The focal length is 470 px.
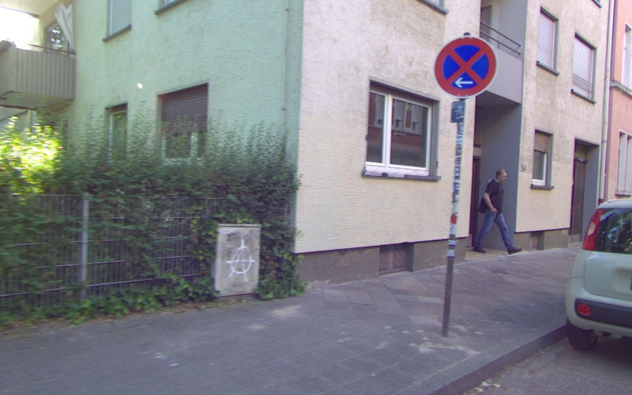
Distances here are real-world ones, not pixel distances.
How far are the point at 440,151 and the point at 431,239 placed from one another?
149cm

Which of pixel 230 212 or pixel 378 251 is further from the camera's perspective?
pixel 378 251

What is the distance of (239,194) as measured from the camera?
541 cm

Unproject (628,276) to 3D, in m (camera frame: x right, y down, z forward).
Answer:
(2.80, 0.68, 4.44)

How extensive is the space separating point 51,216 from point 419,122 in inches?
247

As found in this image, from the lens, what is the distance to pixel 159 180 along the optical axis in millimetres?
4914

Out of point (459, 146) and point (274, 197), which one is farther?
point (459, 146)

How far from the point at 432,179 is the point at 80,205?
5909mm

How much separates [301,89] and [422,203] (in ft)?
10.8

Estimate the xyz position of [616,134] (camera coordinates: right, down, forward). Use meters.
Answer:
(10.28, -2.09, 16.92)

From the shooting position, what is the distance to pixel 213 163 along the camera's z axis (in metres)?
5.41

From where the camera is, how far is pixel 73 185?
161 inches

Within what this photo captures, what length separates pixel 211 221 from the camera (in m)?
5.04

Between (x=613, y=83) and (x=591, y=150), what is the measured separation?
2.24 meters

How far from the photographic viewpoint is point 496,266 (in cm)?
884

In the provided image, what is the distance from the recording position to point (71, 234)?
13.6 feet

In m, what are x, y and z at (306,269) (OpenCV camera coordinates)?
(-0.13, 0.90, 6.07)

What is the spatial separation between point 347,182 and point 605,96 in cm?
1283

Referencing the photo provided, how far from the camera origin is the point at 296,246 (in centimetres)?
589

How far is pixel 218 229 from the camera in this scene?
5.05 meters

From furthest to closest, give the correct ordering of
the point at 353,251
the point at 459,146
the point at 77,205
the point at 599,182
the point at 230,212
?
the point at 599,182 → the point at 459,146 → the point at 353,251 → the point at 230,212 → the point at 77,205

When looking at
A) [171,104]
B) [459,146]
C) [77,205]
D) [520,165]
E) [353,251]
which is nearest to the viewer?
[77,205]
